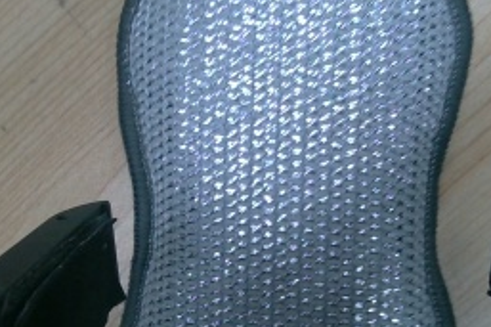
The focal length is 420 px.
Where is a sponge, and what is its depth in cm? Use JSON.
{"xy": [289, 155], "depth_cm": 10.3}
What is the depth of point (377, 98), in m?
0.102
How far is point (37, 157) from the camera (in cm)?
14.2
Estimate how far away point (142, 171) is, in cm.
10.6
